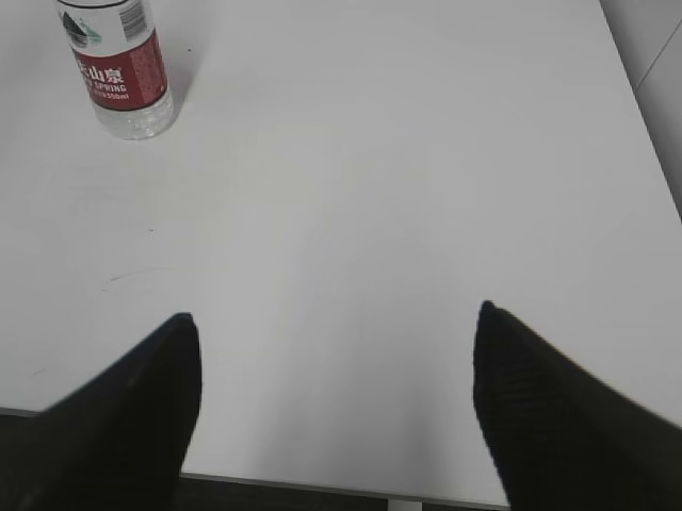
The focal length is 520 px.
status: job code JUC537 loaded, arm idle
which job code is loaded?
JUC537
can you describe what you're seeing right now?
i'm looking down at a mostly empty white tabletop with a few small marks on it. a clear bottle with a red label stands near the top left, partly cut off by the edge of the view. two dark gripper fingers reach in from the bottom.
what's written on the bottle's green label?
the label is actually mostly red, with white writing on it that includes the word spring.
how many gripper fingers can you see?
there are two gripper fingers in view.
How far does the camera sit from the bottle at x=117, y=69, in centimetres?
About 39.1 cm
